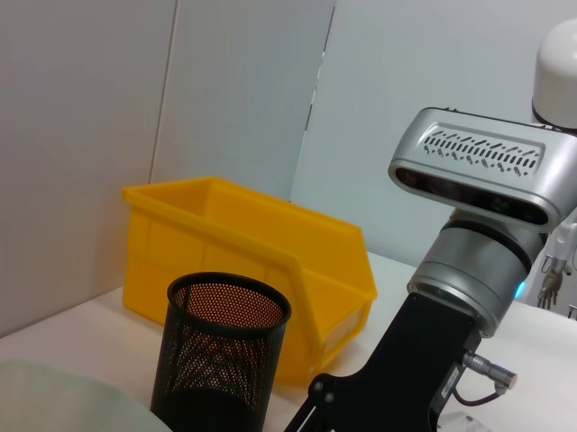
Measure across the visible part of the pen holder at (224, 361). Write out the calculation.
Real size: about 7.6 cm
Edge pixels: (161, 346), (277, 363)
Size in pixels = sqrt((277 - 161)^2 + (363 - 346)^2) = 117 px
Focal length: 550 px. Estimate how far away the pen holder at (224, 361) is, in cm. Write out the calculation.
Depth = focal length * real size / size in pixels = 550 * 7.6 / 117 = 35.7 cm
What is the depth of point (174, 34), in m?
0.529
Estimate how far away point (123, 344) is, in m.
0.478
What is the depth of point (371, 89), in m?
0.855
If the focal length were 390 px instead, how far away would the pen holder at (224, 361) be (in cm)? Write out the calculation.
Depth = focal length * real size / size in pixels = 390 * 7.6 / 117 = 25.3 cm
